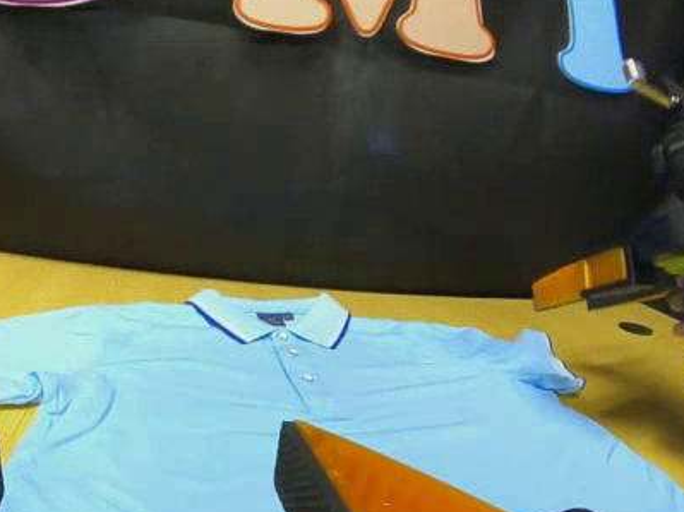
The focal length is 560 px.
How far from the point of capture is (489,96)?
0.672m

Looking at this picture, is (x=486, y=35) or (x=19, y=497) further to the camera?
(x=486, y=35)

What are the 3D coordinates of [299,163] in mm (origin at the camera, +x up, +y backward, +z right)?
(121, -628, -47)

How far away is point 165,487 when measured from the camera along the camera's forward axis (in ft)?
0.852

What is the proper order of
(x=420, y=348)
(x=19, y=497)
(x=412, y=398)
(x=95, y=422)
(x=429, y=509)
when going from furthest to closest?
(x=420, y=348) > (x=412, y=398) > (x=95, y=422) > (x=19, y=497) > (x=429, y=509)

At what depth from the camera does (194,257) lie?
63.9 centimetres

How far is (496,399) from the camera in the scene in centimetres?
43.5

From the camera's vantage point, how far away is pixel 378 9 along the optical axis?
59.6 centimetres

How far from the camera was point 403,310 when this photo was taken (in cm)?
65.9

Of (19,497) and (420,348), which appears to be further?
(420,348)

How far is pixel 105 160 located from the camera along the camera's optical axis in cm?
56.5

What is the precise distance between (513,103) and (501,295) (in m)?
0.292

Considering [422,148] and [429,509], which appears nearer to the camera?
[429,509]

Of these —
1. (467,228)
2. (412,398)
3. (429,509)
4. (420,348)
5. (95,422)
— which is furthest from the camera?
(467,228)

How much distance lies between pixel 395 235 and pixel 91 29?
457 millimetres

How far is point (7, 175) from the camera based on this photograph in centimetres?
53.8

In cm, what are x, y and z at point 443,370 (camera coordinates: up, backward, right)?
(-11.6, -48.7, 9.7)

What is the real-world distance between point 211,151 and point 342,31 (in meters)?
0.223

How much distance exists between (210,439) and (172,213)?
0.367m

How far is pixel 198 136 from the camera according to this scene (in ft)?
1.918

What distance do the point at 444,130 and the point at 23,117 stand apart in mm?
507

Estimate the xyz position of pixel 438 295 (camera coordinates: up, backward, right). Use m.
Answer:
(-0.061, -0.745, 0.134)

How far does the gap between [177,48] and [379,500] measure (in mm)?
567
